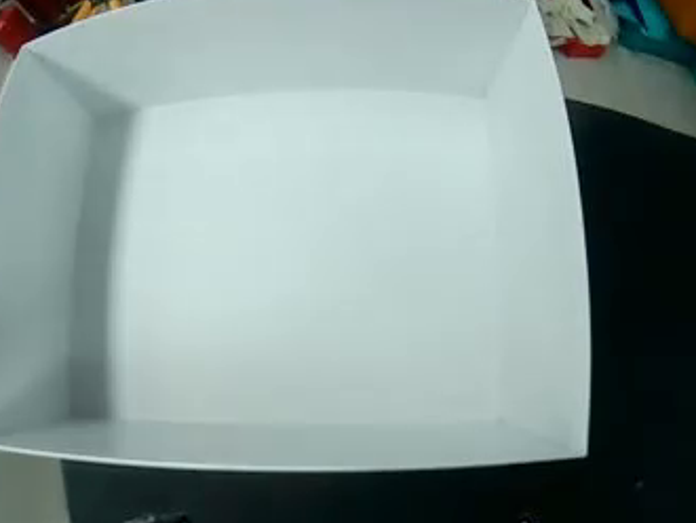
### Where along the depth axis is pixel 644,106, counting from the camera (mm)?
Estimated at 1190 millimeters.

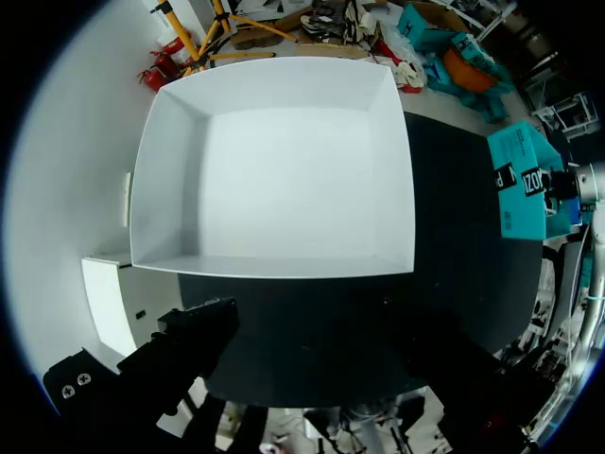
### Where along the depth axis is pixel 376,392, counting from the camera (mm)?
Estimated at 350 millimeters.

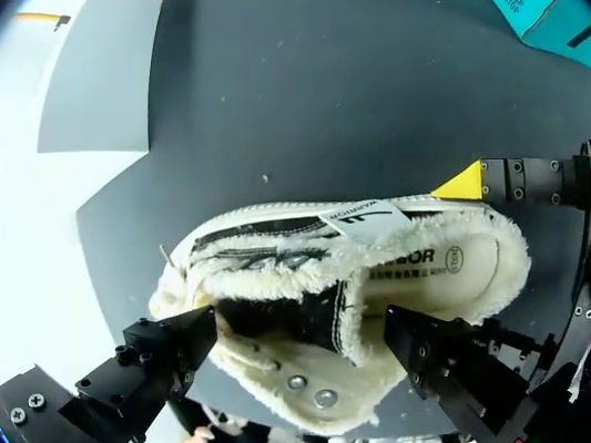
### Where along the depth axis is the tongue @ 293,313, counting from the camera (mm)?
Estimated at 111 millimeters.

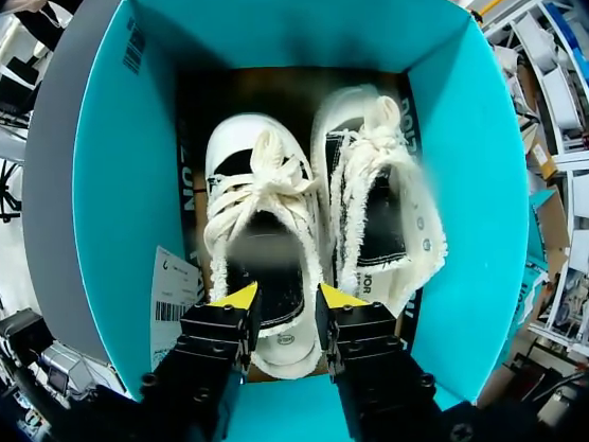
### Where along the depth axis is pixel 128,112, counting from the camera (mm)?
Estimated at 100 millimeters.

